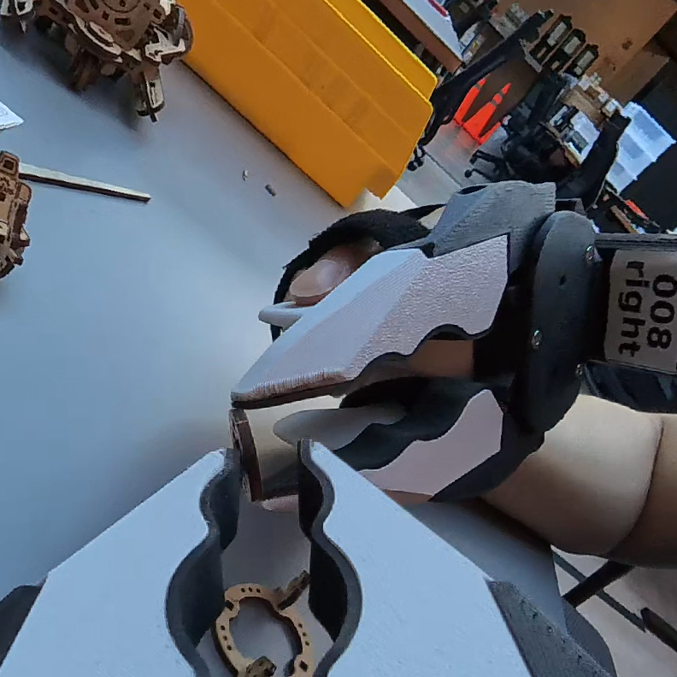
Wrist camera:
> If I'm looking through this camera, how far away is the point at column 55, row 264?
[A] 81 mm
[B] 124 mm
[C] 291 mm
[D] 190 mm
C
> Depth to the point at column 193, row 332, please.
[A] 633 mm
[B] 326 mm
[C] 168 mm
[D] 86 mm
B
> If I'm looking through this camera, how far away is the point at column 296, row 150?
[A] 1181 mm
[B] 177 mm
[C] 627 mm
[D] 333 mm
C
